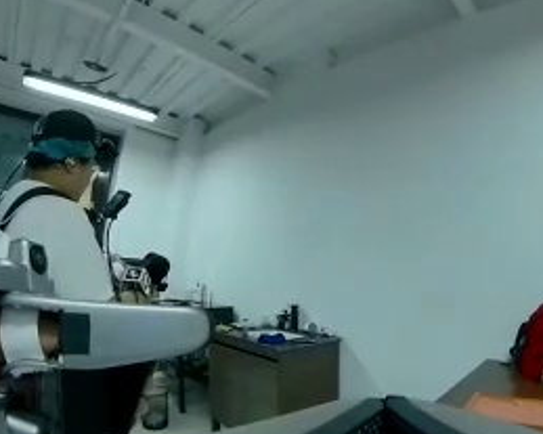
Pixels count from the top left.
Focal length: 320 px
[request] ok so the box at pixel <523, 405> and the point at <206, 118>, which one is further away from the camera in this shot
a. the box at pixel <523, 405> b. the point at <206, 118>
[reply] b
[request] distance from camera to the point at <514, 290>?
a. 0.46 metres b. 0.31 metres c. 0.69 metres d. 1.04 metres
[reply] d
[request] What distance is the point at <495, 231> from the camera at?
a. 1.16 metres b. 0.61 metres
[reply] a
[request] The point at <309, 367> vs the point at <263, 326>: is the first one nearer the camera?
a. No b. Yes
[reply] b
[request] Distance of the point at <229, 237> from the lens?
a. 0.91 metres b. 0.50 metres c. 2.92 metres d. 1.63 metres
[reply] c
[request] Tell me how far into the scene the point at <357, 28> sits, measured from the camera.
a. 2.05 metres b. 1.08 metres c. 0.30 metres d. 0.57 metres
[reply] a
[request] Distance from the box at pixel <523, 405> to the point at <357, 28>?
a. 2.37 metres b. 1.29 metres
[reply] a
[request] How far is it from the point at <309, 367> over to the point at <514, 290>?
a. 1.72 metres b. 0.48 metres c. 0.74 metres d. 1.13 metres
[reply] d
